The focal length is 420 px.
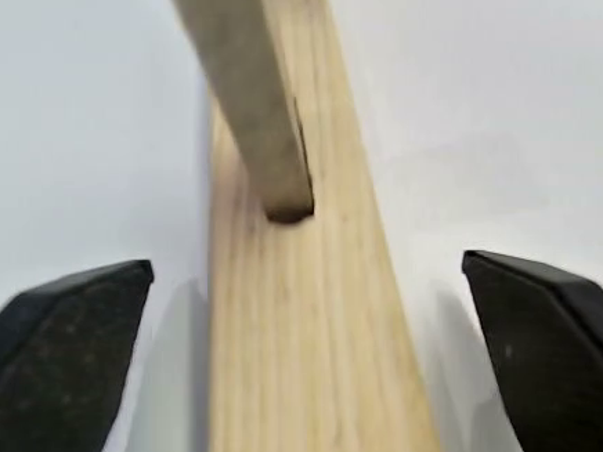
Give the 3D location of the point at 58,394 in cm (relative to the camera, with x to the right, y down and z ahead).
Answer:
(-3.7, 2.6, 6.0)

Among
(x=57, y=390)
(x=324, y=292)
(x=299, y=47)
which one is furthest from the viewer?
(x=299, y=47)

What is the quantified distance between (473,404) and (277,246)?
0.186 ft

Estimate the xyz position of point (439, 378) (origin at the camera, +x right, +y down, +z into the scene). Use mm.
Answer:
(32, 36, 98)

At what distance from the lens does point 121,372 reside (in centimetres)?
7.9

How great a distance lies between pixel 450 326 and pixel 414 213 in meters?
0.034

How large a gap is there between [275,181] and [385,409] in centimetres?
4.6

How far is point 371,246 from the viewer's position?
88mm

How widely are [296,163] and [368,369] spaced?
40 mm

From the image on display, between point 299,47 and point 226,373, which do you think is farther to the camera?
point 299,47

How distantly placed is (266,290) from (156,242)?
0.050 meters

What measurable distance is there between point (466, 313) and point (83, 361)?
87mm

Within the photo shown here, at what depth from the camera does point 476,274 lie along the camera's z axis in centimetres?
9.3

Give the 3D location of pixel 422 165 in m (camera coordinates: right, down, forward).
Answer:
(0.037, -0.018, 0.132)

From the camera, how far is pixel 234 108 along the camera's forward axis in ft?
0.207

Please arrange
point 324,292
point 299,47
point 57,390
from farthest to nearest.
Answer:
point 299,47 → point 324,292 → point 57,390

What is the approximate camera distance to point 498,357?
85mm

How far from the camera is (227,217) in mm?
94

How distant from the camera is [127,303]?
84mm

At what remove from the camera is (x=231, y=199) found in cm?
9.6

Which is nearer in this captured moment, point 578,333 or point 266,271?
point 578,333

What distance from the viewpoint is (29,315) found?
5.9cm
